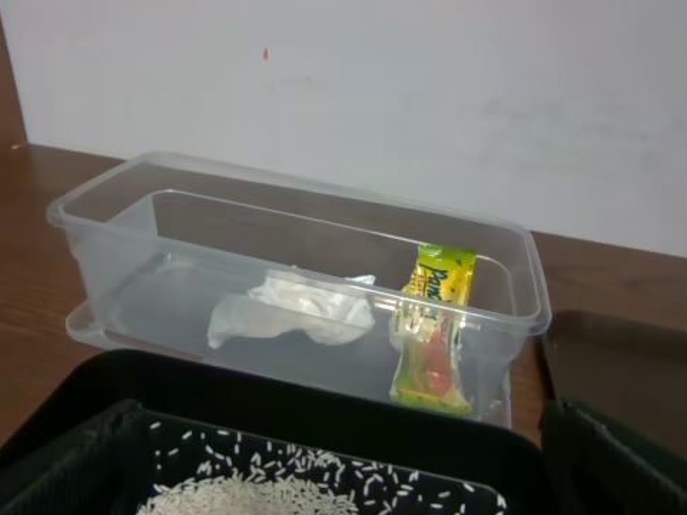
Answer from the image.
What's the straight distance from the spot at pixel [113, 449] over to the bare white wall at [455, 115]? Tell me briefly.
They're about 54.0cm apart.

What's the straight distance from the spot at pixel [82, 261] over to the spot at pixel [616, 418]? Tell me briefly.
They're about 38.9cm apart.

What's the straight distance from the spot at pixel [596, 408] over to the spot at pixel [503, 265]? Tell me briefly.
They're about 12.5cm apart.

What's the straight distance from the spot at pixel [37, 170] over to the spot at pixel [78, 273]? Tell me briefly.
They're about 26.5cm apart.

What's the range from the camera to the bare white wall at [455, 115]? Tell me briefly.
The bare white wall at [455, 115] sits about 55.0cm away.

